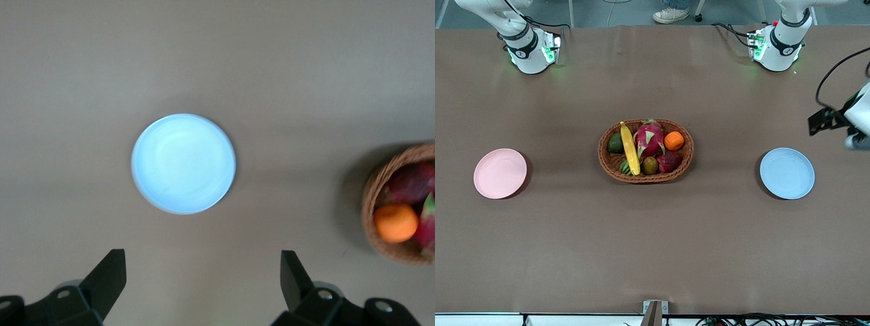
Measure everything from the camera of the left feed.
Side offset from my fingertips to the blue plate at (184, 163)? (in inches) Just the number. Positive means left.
2.4

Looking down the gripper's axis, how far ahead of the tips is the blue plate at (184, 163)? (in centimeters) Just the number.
37.6

